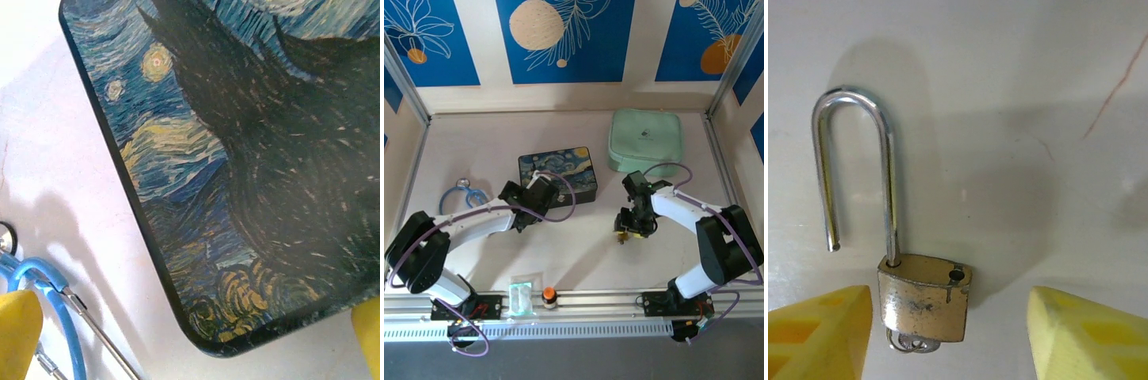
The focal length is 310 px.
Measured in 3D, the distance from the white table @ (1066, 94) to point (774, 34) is seven centimetres.
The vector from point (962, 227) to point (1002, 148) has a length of three centimetres.
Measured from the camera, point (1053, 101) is seven centimetres away.
